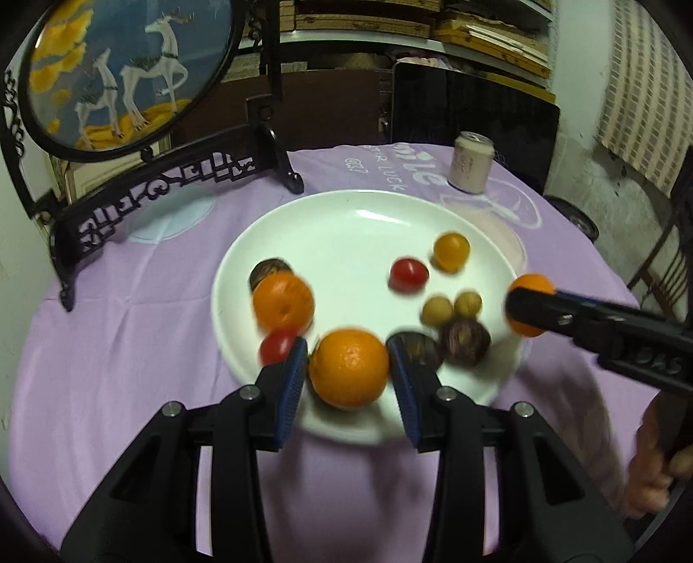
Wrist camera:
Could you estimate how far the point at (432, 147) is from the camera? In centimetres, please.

49.9 centimetres

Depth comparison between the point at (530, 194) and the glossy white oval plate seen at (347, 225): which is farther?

The point at (530, 194)

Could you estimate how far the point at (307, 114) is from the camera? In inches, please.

34.2 inches

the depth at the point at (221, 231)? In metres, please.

0.297 metres

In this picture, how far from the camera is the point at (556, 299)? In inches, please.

3.9 inches

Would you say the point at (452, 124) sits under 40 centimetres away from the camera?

No

